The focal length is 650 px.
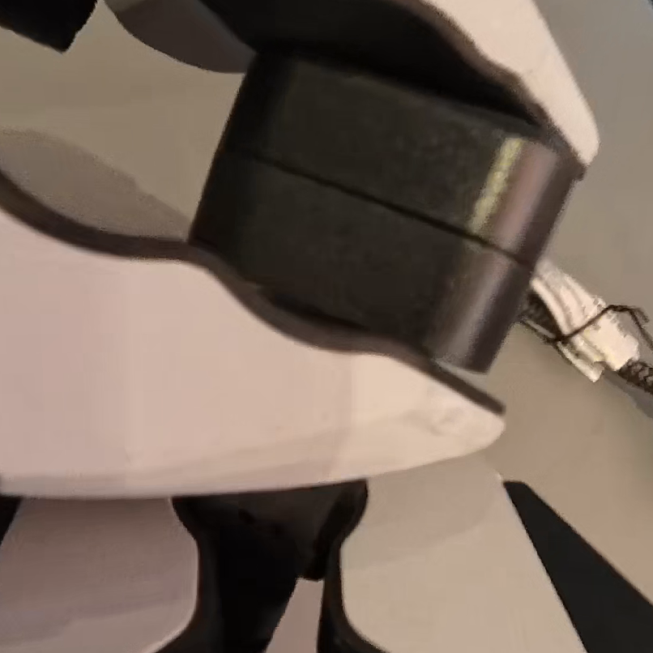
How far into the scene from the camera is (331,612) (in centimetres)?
7.2

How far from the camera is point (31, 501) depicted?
8.5cm

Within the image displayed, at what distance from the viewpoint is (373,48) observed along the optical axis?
0.07m

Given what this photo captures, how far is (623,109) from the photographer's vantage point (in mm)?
314

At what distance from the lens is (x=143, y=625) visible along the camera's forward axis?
0.223 feet

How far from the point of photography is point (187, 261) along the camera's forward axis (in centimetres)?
5.7

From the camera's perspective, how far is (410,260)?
66 millimetres

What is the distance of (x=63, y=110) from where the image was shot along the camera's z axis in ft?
0.72
